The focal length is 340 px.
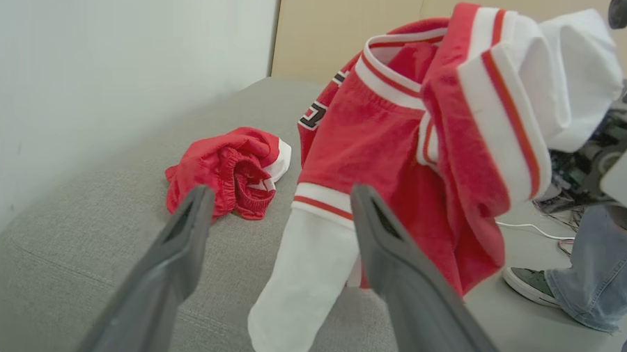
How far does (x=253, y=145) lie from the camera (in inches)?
17.21

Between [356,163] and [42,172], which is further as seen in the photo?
[42,172]

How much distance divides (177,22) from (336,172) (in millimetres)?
790

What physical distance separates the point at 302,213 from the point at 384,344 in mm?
240

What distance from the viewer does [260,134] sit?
0.48 meters

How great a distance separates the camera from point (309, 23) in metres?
1.33

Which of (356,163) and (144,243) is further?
(144,243)

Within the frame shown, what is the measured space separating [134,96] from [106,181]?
331mm

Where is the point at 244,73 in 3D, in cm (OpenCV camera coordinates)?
(-27.2, -40.5, 130.3)

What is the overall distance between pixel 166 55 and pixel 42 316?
0.62m

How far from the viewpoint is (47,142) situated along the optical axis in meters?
0.51

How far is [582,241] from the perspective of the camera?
0.79m

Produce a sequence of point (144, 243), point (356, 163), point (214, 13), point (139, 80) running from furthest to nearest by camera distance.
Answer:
1. point (214, 13)
2. point (139, 80)
3. point (144, 243)
4. point (356, 163)

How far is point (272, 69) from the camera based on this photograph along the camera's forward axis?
1.48 metres

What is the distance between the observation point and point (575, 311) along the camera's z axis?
0.88 m

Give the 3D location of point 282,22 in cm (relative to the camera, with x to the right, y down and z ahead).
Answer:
(-12.9, -64.0, 137.1)

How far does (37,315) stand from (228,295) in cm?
22.0

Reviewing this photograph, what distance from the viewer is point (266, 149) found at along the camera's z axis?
17.86 inches

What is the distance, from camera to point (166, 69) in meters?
0.79

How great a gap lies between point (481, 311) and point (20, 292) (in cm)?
91.1

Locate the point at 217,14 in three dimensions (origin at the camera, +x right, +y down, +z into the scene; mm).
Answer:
(-288, -486, 960)

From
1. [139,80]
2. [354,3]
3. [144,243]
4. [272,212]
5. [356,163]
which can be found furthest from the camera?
[354,3]

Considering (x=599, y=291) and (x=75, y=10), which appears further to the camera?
(x=599, y=291)
